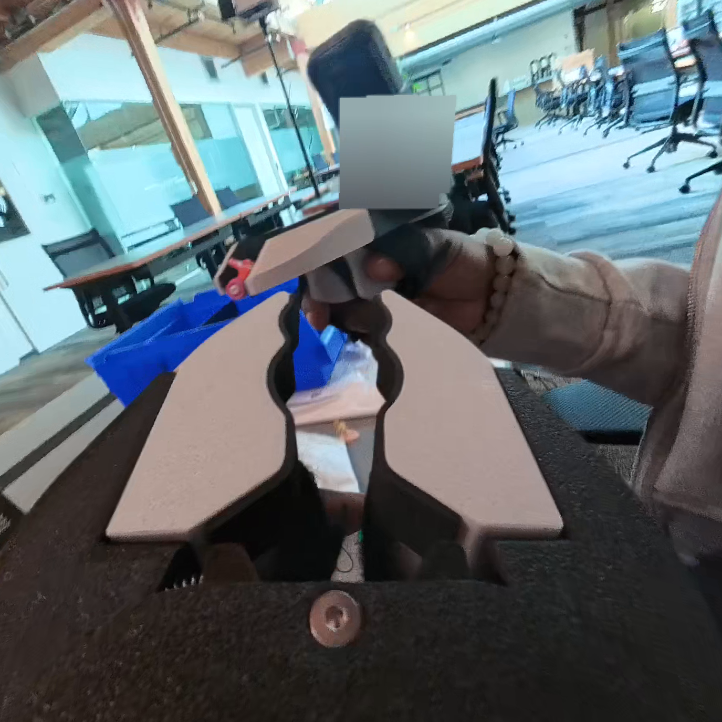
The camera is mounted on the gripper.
point (86, 367) to point (229, 335) dist (millimeters): 4009
point (331, 243) or point (253, 401) in front: point (253, 401)
Distance (point (331, 243), point (253, 401)) (millimeters): 87
measured distance point (359, 242) to point (301, 277) (millimeters): 48
how much farther point (359, 242) is than point (229, 335) (millimeters): 58
distance to point (339, 373) minus distance to point (301, 277) (millimeters): 285
depth of point (86, 367) (millimeters): 3404
